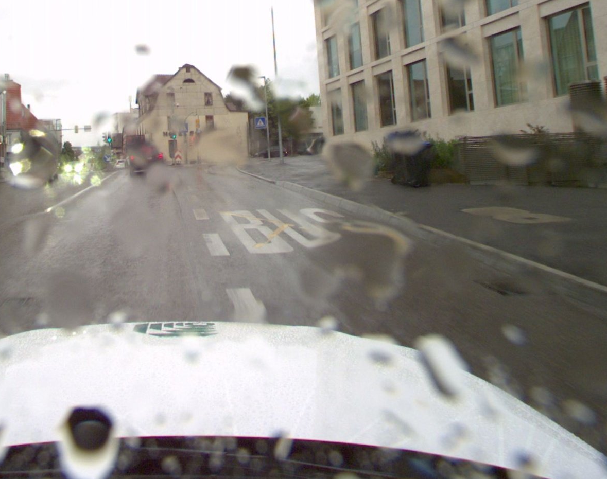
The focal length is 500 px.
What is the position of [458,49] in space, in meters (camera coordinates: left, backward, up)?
(-7.27, -25.77, 9.18)

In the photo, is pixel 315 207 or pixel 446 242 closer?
pixel 446 242

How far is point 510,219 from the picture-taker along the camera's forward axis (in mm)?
8391

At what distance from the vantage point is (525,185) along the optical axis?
13.6 metres

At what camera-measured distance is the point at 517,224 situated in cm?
816

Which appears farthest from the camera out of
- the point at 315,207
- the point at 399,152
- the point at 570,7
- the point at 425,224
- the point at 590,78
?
the point at 570,7

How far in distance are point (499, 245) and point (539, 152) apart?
8.99 m

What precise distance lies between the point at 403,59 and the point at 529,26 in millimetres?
7691

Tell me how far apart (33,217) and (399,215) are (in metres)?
7.09

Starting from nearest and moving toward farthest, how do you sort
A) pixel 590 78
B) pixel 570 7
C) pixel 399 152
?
pixel 399 152
pixel 590 78
pixel 570 7

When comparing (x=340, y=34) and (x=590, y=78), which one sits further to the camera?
(x=340, y=34)

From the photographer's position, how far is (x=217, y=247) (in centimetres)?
714

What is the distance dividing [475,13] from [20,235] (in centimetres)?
2300

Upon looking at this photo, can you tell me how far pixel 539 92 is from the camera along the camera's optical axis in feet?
73.1

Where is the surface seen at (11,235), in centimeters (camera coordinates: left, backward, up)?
(478, -751, -6)

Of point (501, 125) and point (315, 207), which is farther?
point (501, 125)

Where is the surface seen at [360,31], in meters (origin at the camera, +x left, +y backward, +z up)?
(-3.58, -32.13, 13.10)

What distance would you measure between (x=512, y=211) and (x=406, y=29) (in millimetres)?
22502

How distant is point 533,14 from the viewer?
21.8 meters

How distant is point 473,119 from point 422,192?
49.8 ft

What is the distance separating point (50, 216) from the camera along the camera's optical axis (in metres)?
9.73

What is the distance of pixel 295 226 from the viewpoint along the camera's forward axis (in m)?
8.91

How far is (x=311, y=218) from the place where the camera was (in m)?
9.61
